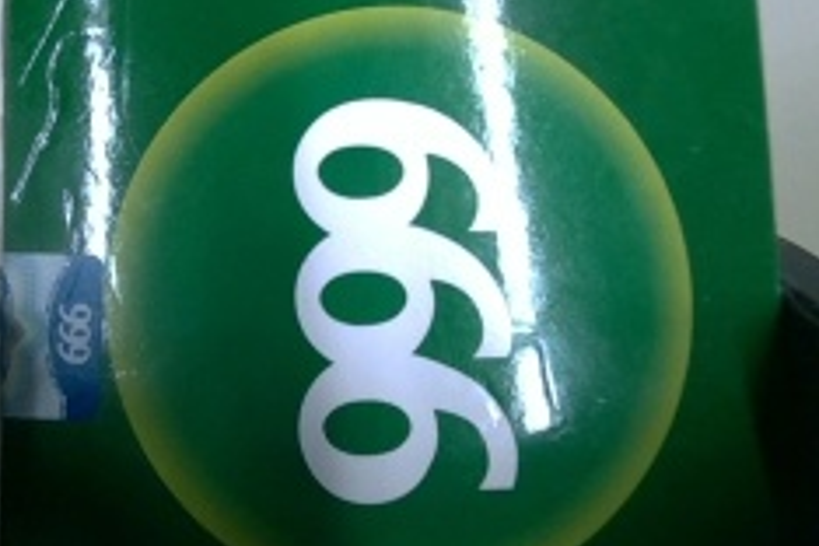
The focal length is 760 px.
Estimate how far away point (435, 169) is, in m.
0.08
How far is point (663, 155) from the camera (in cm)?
7.8
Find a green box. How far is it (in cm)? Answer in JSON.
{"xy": [386, 236], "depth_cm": 7.7}
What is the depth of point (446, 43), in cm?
7.8
